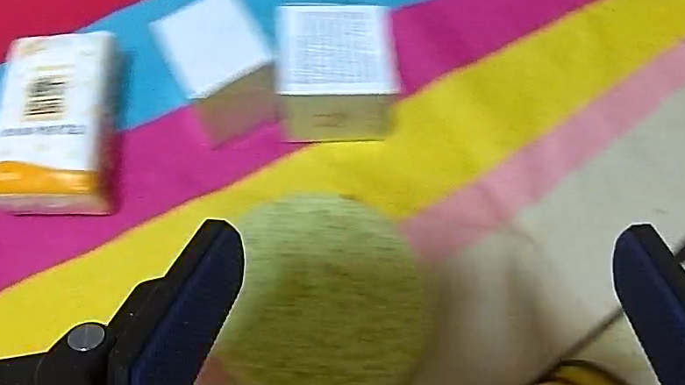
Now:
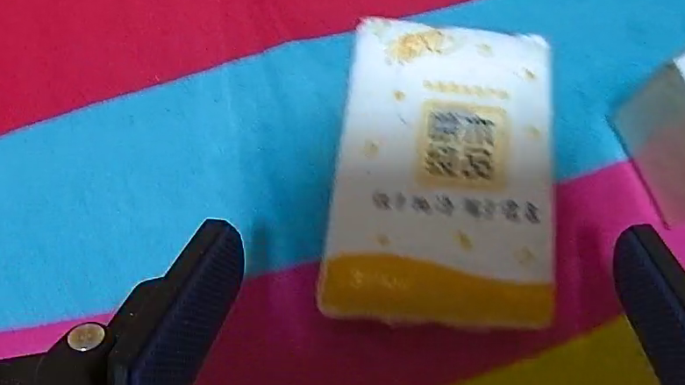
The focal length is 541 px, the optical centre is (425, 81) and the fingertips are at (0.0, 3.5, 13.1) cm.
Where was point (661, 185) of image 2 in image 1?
[210, 116]
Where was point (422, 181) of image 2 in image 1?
[22, 119]
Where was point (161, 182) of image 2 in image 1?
out of view
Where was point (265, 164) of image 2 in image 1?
out of view
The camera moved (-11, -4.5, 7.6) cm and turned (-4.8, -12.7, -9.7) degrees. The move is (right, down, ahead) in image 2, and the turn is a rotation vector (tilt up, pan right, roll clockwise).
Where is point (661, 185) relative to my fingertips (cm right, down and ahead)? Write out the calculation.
In image 1: (210, 116)
Lens distortion: too large to triangulate
Depth ≈ 14.0 cm
Right of the camera ≈ 6.6 cm
Down from the camera ≈ 2.9 cm
Offset = (right, down, depth) - fingertips = (6.6, 2.9, 14.0) - (0.0, 3.5, 13.1) = (6.6, -0.6, 0.9) cm
Between the fingers? no
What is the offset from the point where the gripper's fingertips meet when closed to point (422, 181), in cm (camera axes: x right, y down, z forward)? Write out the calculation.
In image 1: (22, 119)
Lens distortion: too large to triangulate
Depth ≈ 11.7 cm
Right of the camera = (x - centre x) × depth / focal length = (422 - 425) × 11.7 / 541 = -0.1 cm
Down from the camera = (y - centre y) × depth / focal length = (181 - 81) × 11.7 / 541 = 2.2 cm
Offset = (right, down, depth) - fingertips = (-0.1, 2.2, 11.7) - (0.0, 3.5, 13.1) = (-0.1, -1.3, -1.4) cm
Between the fingers? maybe
